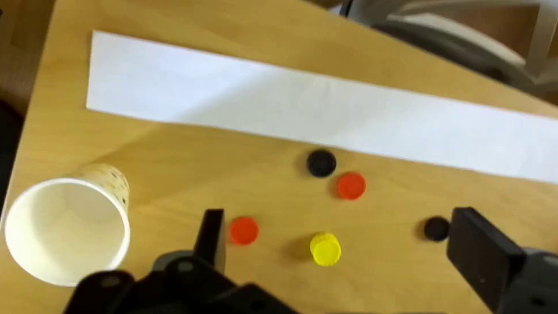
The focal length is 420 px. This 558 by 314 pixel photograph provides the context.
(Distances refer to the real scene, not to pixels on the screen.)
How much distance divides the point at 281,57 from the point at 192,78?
93 mm

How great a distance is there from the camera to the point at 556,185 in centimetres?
52.2

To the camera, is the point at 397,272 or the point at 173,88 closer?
the point at 173,88

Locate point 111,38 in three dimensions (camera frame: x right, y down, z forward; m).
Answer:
(-0.159, -0.112, 0.394)

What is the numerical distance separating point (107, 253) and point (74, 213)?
9.2cm

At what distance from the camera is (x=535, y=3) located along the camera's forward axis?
2.232 feet

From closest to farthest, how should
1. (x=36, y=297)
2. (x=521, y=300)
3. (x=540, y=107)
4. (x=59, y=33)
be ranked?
(x=521, y=300), (x=59, y=33), (x=36, y=297), (x=540, y=107)

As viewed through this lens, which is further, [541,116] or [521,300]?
[541,116]

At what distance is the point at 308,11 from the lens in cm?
42.6

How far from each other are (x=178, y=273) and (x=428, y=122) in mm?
417

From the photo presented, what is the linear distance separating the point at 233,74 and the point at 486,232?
1.064 feet

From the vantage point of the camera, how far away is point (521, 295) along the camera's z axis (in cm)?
9.6

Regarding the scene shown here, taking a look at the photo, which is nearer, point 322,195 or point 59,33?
point 59,33

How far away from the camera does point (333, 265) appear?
19.30 inches

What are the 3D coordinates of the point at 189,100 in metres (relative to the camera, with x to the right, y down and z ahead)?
(-0.090, -0.057, 0.418)

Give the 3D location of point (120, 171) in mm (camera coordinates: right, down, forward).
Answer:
(-162, 15, 420)

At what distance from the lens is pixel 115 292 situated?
100 mm

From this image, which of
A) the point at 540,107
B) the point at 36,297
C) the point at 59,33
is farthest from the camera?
the point at 540,107

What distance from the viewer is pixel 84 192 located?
0.41 m

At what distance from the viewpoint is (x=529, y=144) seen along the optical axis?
504mm

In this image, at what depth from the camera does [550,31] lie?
755mm

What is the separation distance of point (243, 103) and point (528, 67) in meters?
0.74

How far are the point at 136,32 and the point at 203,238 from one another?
0.33 m
